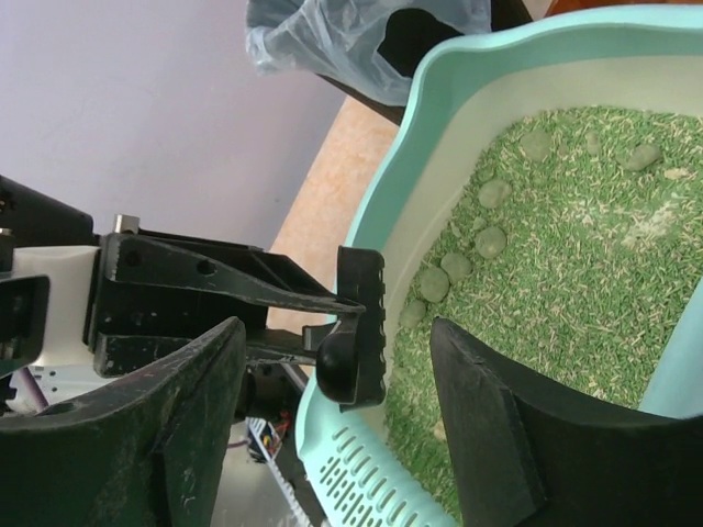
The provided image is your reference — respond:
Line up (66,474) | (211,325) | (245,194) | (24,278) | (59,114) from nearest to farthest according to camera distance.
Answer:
1. (66,474)
2. (24,278)
3. (211,325)
4. (59,114)
5. (245,194)

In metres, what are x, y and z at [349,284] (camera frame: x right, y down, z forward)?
(-0.001, 0.010, 0.247)

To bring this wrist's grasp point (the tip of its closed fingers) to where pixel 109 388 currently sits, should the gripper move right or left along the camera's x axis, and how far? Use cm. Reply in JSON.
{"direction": "left", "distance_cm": 4.5}

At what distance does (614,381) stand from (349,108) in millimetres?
617

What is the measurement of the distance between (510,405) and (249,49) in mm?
423

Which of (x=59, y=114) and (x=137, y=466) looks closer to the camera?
(x=137, y=466)

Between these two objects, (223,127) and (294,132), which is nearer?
(223,127)

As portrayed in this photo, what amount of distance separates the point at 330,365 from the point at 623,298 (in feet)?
1.011

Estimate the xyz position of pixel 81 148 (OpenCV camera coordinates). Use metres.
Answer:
(-0.421, -0.185, 0.665)

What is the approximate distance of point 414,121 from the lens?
0.390 meters

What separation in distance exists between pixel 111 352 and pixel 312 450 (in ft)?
0.892

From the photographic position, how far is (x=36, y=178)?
0.648m

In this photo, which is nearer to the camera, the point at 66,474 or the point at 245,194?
the point at 66,474

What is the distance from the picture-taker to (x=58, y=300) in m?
0.199

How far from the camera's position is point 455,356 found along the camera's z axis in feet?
0.377

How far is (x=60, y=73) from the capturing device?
2.031 feet

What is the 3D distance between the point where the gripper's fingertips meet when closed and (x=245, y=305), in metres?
0.124

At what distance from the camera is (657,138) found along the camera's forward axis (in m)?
0.352

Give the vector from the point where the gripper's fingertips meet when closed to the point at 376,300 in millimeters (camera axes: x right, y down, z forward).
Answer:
(18, -1, 100)

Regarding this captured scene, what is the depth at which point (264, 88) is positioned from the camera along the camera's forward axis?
0.775 meters

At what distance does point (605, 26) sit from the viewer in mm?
278

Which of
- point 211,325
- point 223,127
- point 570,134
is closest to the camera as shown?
point 211,325

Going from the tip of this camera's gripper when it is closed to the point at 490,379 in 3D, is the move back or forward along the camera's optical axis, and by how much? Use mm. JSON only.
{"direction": "back", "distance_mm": 58}

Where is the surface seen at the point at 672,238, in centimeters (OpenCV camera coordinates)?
(25.6, -2.3, 33.8)

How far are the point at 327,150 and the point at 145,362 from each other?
634mm

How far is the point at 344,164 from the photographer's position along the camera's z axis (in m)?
0.731

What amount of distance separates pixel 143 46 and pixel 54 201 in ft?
1.727
